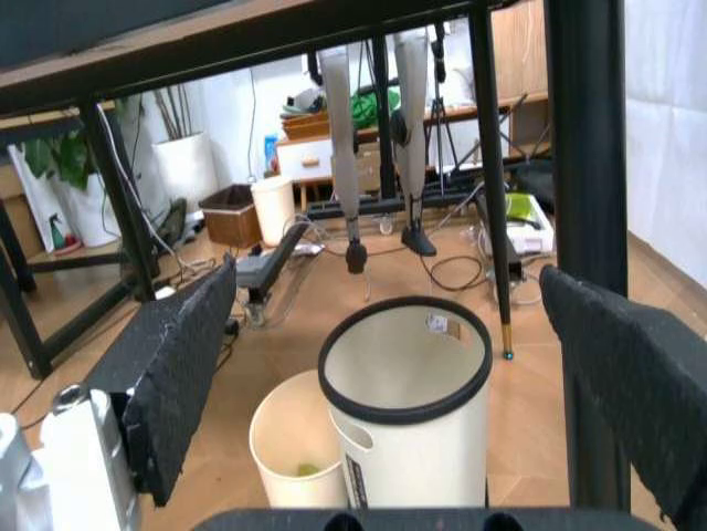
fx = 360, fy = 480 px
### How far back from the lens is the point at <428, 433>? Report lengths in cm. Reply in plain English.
That's 37.8 centimeters.

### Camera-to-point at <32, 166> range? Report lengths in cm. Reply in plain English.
I'd say 240.3 centimeters.

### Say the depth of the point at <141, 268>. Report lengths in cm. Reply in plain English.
124.0 centimeters.

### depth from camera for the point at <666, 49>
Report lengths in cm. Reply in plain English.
Approximately 113.8 centimeters.

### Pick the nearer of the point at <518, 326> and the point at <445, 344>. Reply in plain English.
Should be the point at <445, 344>.

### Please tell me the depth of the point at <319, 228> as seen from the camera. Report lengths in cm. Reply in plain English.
Maybe 212.2 centimeters.

